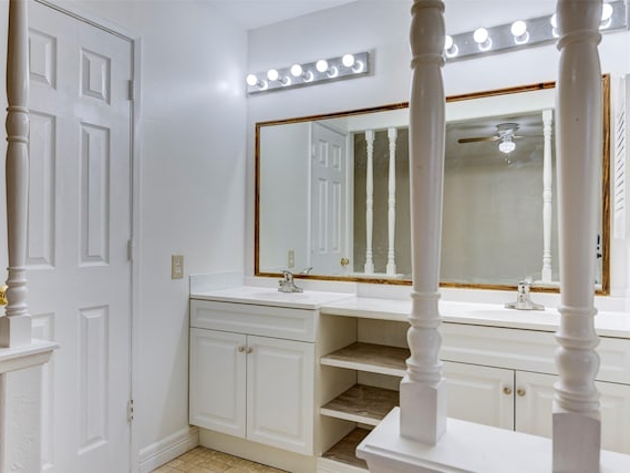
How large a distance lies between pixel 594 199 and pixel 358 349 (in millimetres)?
1931

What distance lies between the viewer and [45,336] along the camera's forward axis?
5.93 ft

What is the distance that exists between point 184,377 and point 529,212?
2.02 metres

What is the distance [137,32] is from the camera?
2192 millimetres

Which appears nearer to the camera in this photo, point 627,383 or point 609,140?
point 627,383

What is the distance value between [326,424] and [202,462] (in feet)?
2.36

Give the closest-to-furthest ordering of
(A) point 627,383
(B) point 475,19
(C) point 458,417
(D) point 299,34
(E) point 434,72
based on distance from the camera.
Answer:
(E) point 434,72, (A) point 627,383, (C) point 458,417, (B) point 475,19, (D) point 299,34

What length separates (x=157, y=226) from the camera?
2304 mm

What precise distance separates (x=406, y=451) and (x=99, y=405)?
1841 mm

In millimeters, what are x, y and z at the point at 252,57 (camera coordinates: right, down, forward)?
(-412, -1192, 2934)

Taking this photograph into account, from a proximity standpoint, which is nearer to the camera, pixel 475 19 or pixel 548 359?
pixel 548 359

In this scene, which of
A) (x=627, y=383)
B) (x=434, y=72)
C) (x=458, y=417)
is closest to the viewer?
(x=434, y=72)

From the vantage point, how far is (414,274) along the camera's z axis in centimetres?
66

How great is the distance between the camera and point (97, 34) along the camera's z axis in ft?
6.59

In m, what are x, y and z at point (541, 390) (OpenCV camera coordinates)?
(0.87, 0.59, 1.69)

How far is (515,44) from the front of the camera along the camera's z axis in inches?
85.0

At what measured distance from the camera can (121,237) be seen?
2119 mm

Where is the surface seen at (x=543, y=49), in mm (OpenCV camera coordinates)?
(1092, -896, 2120)

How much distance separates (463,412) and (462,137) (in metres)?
1.34

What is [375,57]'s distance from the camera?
99.8 inches

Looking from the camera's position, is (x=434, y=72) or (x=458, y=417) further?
(x=458, y=417)

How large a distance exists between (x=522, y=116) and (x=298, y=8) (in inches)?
57.4

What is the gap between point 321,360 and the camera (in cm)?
216
